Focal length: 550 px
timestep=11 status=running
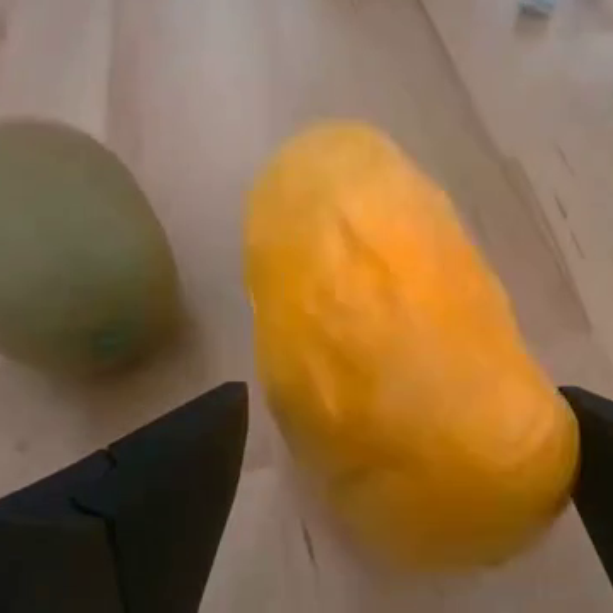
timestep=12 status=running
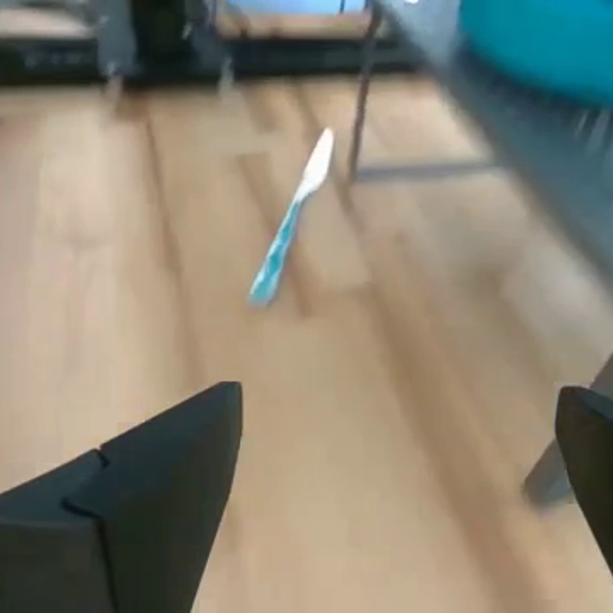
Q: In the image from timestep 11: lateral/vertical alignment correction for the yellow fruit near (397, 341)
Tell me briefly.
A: That's 0.005 metres to the left and 0.022 metres up.
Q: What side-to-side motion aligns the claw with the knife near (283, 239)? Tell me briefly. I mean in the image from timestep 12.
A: My estimate is 0.068 metres to the left.
